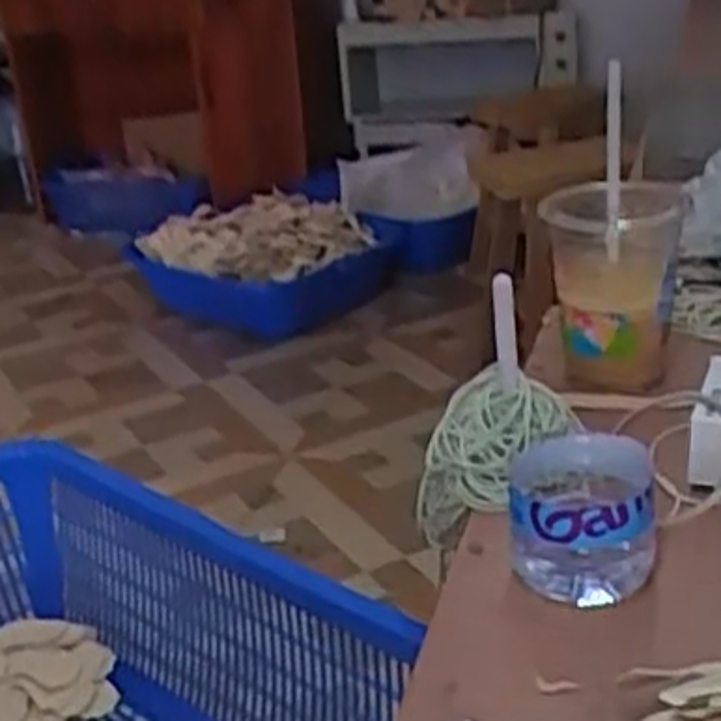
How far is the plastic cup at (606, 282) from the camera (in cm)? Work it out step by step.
Endpoints: (607, 183), (607, 391)
Actual span ≈ 13.6 cm
Apparent span = 391 − 183 = 208 px
Focal length ≈ 1200 px
Depth = focal length × actual span ÷ apparent span = 1200 × 13.6 ÷ 208 = 78.5 cm
